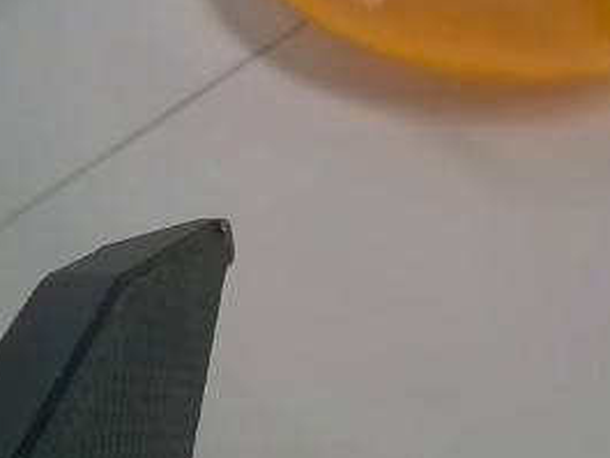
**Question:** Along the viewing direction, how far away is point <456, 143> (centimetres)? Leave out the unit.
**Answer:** 27.9

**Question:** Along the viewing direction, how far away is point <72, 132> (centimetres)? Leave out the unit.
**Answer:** 29.0

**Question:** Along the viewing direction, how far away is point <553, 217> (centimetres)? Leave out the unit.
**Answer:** 26.3

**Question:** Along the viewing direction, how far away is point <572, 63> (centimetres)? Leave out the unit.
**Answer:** 27.4

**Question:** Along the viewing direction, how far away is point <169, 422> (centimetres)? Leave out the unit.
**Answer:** 8.7

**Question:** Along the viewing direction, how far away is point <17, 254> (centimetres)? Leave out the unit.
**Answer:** 26.4

